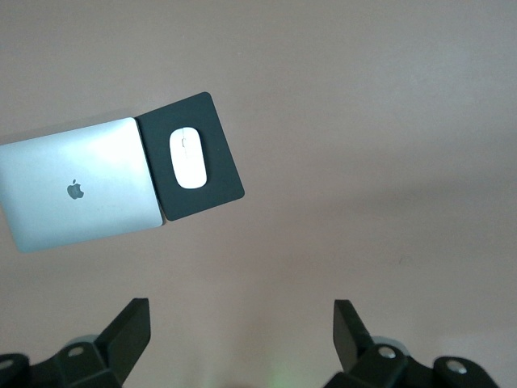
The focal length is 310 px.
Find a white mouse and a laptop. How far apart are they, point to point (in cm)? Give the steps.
White mouse: at (183, 141), depth ~ 56.9 cm
Laptop: at (77, 185), depth ~ 59.2 cm
Gap in the image plane ~ 22.2 cm
Depth gap = 59.2 - 56.9 = 2.3 cm
Distance = sqrt(gap in the image plane**2 + depth gap**2) = sqrt(22.2**2 + 2.3**2) = 22.3 cm
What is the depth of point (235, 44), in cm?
55.6
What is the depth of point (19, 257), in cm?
63.1
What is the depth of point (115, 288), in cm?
64.3
